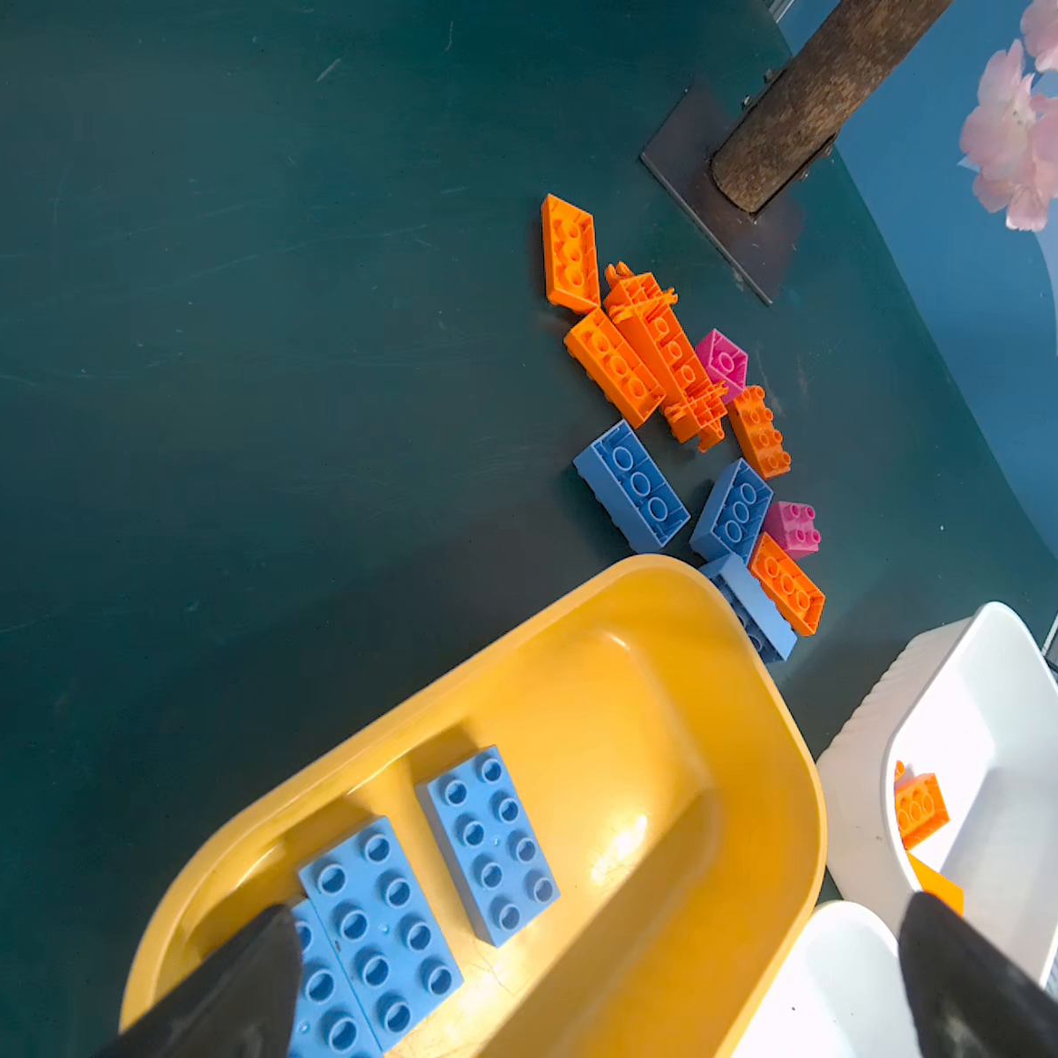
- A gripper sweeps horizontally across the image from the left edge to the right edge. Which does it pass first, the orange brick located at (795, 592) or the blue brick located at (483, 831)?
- the blue brick
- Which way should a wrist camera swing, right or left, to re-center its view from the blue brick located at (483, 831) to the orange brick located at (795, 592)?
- right
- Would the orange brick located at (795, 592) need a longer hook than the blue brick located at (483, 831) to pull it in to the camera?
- yes
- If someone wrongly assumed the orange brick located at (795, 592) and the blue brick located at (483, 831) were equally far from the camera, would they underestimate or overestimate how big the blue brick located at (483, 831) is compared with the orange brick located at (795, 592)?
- overestimate
